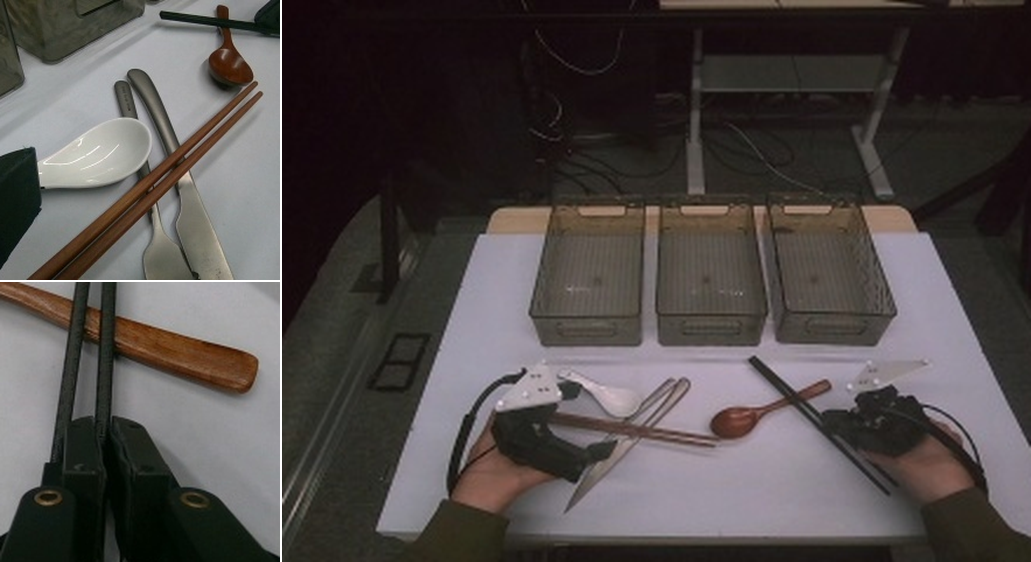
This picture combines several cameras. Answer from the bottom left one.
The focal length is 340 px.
[request] Tell me the distance between the camera and pixel (226,357).
[reply] The depth is 12.5 centimetres.
[request] Please report the distance between the lens and the black chopsticks seen at (106,328).
[reply] It's roughly 11.9 centimetres from the lens.
[request] What depth does the camera see pixel (171,413) at?
[reply] The depth is 12.1 centimetres.
[request] Along the viewing direction, how far away is pixel (237,368)?
[reply] Estimated at 12.4 centimetres.
[request] What's the depth of pixel (223,470) in this frame?
[reply] It's roughly 11.6 centimetres from the lens.
[request] What's the camera depth reading for pixel (268,359)?
[reply] Somewhere near 13.4 centimetres.
[request] How far apart, point to point, are pixel (22,539) and pixel (268,359)?
[reply] Around 11.1 centimetres.
